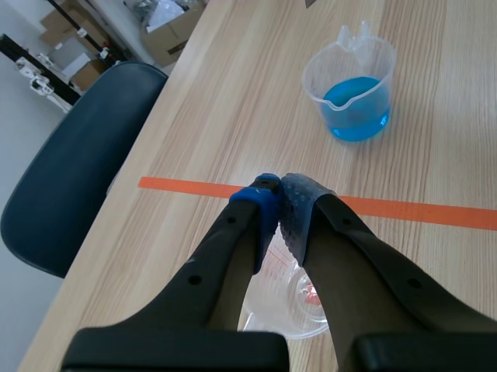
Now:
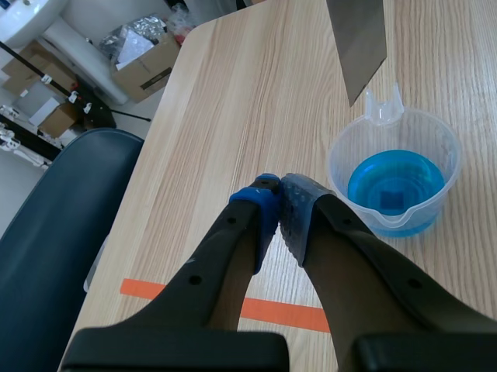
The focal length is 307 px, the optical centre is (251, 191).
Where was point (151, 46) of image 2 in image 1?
[182, 13]
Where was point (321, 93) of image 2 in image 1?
[319, 41]
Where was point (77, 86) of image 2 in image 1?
[108, 45]
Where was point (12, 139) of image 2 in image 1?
[47, 84]
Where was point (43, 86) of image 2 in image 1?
[77, 41]
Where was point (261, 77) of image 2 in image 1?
[272, 27]
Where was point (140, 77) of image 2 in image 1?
[168, 42]
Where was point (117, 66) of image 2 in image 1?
[147, 28]
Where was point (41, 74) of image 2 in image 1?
[77, 27]
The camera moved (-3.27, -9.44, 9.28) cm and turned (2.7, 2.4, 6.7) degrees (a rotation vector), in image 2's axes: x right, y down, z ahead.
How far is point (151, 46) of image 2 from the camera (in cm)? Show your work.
In image 1: (182, 13)
Lens distortion: small
With the camera's turn undone = (182, 13) rotated by (-2.7, -2.4, -6.7) degrees = (151, 40)
Shift in y = 40 - 46 = -6 px, too small to triangulate
Depth by eye: about 189.9 cm
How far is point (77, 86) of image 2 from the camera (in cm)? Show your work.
In image 1: (108, 45)
Lens distortion: small
With the camera's turn undone = (108, 45) rotated by (-2.7, -2.4, -6.7) degrees = (80, 78)
Shift in y = 78 - 86 = -8 px, too small to triangulate
Depth by eye: about 202.9 cm
